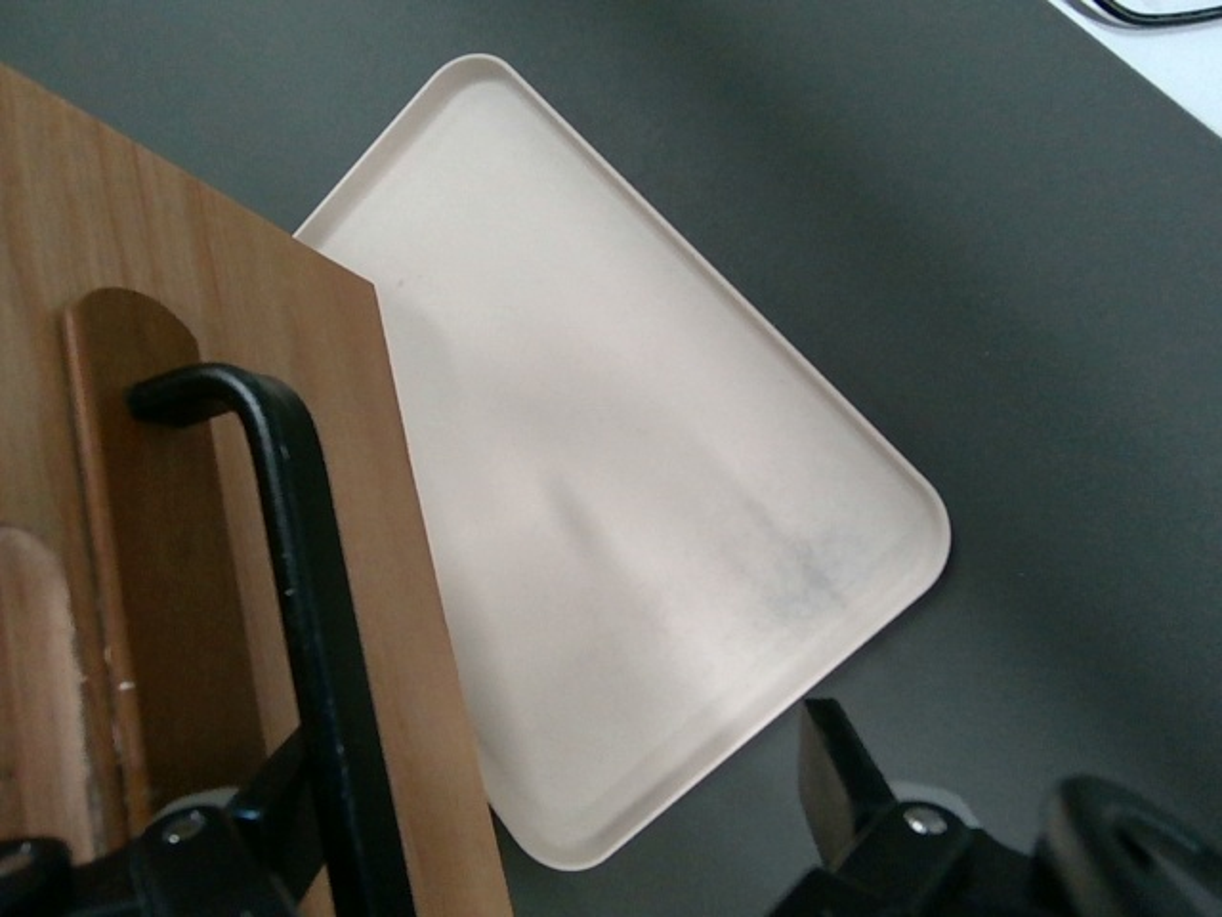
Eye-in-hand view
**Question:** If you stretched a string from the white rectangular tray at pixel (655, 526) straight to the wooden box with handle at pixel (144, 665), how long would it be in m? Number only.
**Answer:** 0.27

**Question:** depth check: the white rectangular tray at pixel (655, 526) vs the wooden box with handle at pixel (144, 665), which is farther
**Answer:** white rectangular tray

